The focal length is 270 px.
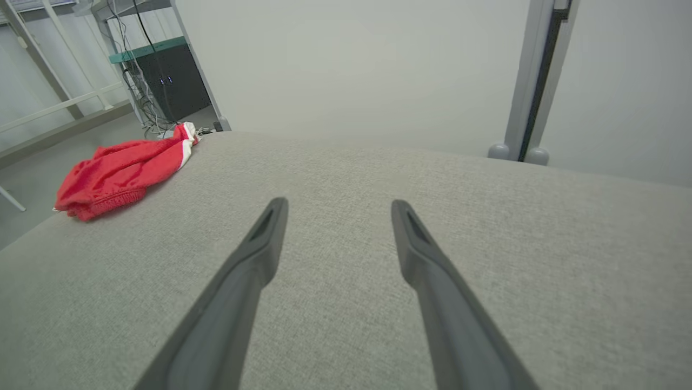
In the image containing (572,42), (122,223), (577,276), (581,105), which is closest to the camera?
(577,276)

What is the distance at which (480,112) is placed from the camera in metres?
0.55

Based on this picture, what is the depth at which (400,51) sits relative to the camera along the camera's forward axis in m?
0.56

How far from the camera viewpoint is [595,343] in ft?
0.45

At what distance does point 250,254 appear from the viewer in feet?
0.26

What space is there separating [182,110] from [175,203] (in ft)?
7.71

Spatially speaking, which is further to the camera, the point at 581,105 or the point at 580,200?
the point at 581,105

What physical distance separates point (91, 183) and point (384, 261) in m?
0.41

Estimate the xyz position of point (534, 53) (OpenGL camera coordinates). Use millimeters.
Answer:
(331, 239, -450)

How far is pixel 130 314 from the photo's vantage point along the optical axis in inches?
8.16

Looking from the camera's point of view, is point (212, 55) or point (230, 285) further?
point (212, 55)

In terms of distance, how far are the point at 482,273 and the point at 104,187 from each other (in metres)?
0.45

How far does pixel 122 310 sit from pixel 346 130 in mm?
646

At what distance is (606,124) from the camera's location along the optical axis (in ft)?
1.46

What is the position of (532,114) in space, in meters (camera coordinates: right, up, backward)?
(0.367, 0.150, -0.509)

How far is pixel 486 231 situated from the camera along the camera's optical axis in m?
0.22

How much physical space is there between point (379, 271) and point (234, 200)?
0.20 m

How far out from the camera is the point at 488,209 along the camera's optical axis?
238mm

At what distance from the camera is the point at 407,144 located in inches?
26.82

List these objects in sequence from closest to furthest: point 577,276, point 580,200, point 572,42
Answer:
point 577,276 → point 580,200 → point 572,42

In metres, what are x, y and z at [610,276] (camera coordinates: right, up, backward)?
(0.177, -0.057, -0.168)

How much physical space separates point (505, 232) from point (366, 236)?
113 millimetres

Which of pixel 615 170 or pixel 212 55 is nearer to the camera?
pixel 615 170
